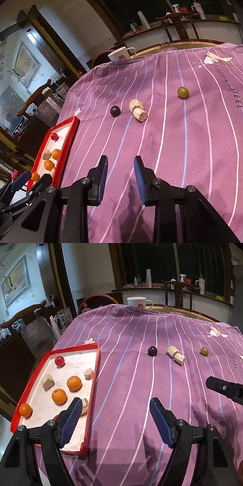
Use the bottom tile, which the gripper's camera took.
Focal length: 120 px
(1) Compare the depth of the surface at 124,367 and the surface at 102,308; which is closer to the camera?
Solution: surface at 124,367
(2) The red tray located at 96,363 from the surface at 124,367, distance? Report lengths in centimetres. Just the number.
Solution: 7.0
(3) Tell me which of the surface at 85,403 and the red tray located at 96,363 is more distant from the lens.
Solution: red tray located at 96,363
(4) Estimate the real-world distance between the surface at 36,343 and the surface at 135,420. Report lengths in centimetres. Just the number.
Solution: 76.1
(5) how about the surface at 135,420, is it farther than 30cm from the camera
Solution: no
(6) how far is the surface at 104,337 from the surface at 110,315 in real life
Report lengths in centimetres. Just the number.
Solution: 18.8
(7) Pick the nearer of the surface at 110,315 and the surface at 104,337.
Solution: surface at 104,337
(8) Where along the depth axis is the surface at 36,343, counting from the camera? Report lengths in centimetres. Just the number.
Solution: 60.3
